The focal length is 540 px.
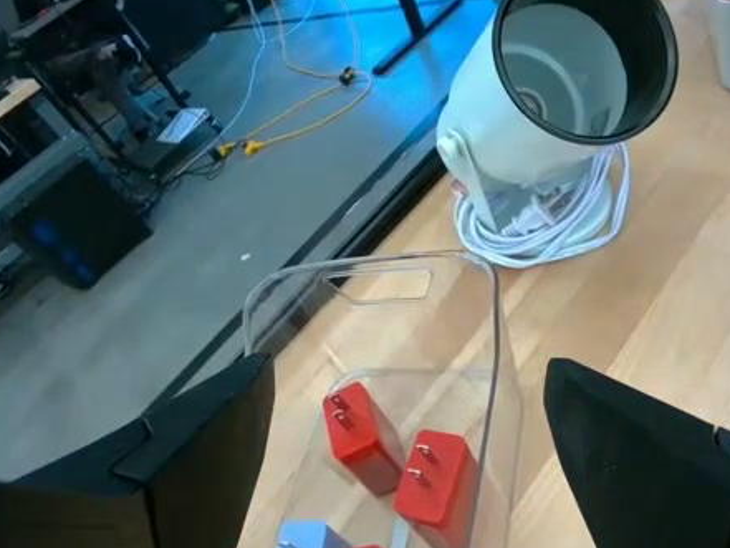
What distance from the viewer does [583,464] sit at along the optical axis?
0.296 ft

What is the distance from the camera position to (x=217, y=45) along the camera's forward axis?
468.5cm

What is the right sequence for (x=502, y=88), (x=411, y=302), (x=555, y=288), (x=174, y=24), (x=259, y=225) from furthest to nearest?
(x=174, y=24)
(x=259, y=225)
(x=411, y=302)
(x=555, y=288)
(x=502, y=88)

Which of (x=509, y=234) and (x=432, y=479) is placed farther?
(x=509, y=234)

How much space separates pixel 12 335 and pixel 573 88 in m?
2.976

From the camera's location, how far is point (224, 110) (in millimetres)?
3567

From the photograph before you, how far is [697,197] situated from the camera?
1.294 ft

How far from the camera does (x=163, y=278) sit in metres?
2.407

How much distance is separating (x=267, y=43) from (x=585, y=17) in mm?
4267

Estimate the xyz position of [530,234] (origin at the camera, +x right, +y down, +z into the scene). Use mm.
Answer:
(124, -30, 404)

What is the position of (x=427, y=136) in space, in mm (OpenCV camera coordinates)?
(266, -583, 2292)

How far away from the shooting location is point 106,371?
2086 mm

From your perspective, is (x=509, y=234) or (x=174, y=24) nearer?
(x=509, y=234)

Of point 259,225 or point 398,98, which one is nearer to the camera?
point 259,225

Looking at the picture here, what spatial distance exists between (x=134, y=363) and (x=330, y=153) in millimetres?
1279

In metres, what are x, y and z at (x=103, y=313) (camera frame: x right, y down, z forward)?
(-1.191, 0.181, 2.411)

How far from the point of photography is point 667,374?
314 millimetres

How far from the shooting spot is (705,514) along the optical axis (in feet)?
0.207

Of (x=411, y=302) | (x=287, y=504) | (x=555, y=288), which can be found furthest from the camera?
(x=411, y=302)

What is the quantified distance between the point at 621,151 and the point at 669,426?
396mm

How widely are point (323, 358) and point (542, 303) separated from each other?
6.94 inches

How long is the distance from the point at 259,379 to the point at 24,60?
3274 mm

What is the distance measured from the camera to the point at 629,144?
46.3 cm
